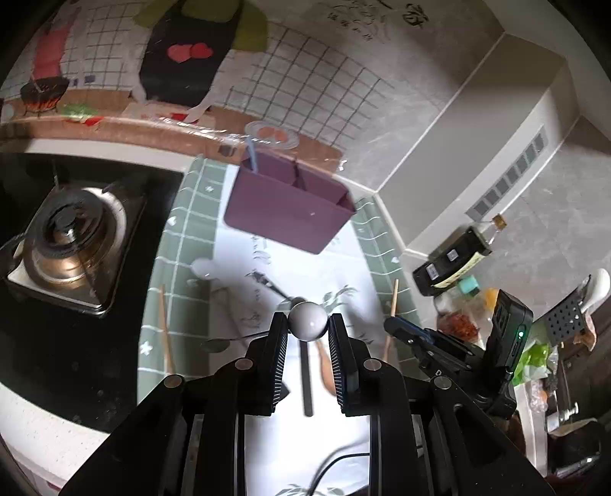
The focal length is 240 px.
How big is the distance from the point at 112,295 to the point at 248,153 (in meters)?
0.27

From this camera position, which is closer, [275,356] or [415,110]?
[275,356]

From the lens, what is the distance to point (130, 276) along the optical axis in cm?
22.6

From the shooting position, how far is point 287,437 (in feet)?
0.69

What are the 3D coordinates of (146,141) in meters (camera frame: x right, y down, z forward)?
(-0.331, -0.241, 0.357)

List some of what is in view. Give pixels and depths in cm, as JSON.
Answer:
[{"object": "metal spoon", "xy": [307, 319], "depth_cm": 12.4}]

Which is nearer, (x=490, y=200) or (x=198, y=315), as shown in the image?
(x=198, y=315)

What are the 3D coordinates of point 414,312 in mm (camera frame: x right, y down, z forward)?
(217, 110, 429)

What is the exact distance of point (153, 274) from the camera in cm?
24.5

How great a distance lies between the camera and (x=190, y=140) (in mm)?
391

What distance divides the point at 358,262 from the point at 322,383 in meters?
0.26

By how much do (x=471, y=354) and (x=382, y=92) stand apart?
19.15 inches

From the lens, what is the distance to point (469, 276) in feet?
1.51

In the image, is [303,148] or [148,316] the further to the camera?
[303,148]

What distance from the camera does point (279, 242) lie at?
390mm

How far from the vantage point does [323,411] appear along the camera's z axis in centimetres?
25.0

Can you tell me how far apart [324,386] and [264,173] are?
333mm

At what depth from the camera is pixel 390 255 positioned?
1.639 ft
